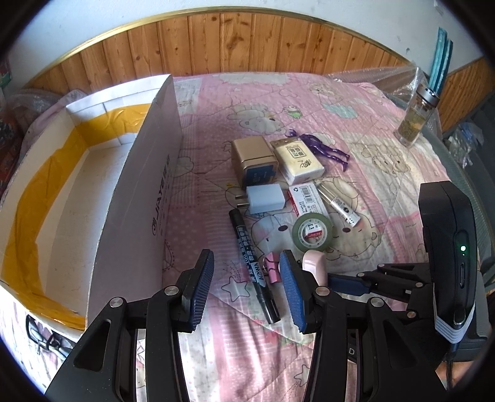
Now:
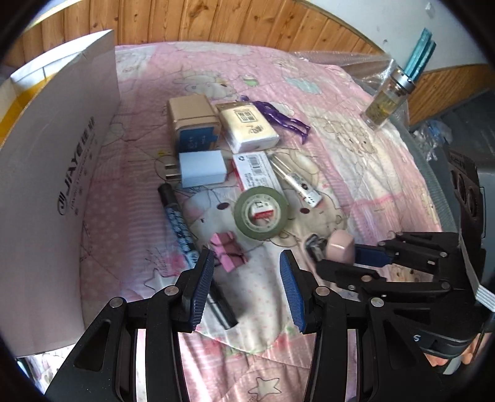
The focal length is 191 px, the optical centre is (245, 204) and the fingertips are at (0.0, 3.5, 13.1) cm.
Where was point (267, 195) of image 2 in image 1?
[317, 219]
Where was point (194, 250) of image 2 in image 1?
[257, 260]
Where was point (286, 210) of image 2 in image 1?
[331, 230]
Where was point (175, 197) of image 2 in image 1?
[243, 221]
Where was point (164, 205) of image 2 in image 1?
[234, 227]
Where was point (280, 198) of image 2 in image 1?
[326, 221]
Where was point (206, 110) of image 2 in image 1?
[266, 151]
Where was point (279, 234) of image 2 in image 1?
[326, 249]
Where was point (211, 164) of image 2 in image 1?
[272, 195]
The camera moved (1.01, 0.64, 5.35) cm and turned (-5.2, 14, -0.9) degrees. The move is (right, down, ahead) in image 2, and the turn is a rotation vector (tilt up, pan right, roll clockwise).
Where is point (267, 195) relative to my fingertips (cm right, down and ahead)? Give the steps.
Match in image 1: (317, 219)
Lens distortion: small
Without the rotation = (317, 219) rotated by (5.2, -14, 0.9) degrees = (267, 202)
Parallax in y = 202 - 195 = 7 px, too small to triangulate
Depth by eye: about 18.0 cm
Right of the camera = (x - centre x) * depth / focal length = (267 - 245) * 18.0 / 191 = 2.1 cm
Down from the camera = (y - centre y) * depth / focal length = (195 - 204) * 18.0 / 191 = -0.8 cm
Offset = (right, down, depth) - fingertips = (2.1, -0.8, 18.0) - (0.0, 3.5, 13.1) = (2.1, -4.3, 4.9) cm
If I closed now, would that point be between the fingertips? no
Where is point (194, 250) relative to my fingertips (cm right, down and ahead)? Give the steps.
Match in image 1: (257, 260)
Lens distortion: too large to triangulate
Depth by eye: about 14.8 cm
Right of the camera: about -4.1 cm
Down from the camera: about 3.7 cm
Offset = (right, down, depth) - fingertips = (-4.1, 3.7, 14.8) - (0.0, 3.5, 13.1) = (-4.1, 0.2, 1.7) cm
If I closed now, would that point be between the fingertips? no
